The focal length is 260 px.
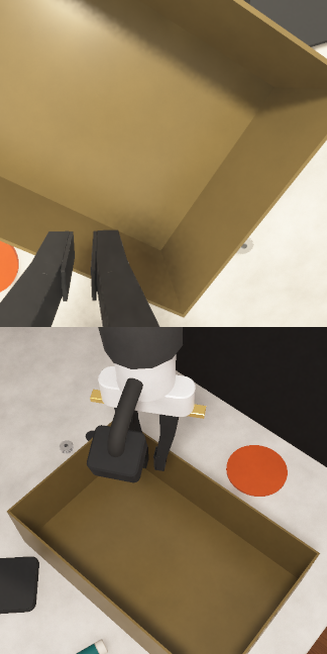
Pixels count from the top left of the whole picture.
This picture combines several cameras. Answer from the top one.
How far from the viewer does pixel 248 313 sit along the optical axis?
0.34 meters

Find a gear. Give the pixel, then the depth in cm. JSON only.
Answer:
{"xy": [246, 246], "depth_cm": 29.7}

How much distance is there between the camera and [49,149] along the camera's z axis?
0.22m

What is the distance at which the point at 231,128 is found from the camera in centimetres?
25.8

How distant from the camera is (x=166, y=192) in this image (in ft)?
0.86

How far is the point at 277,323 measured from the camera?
0.35 m

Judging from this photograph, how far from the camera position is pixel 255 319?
0.34 m

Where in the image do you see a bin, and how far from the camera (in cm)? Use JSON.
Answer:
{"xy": [57, 92], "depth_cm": 21.2}
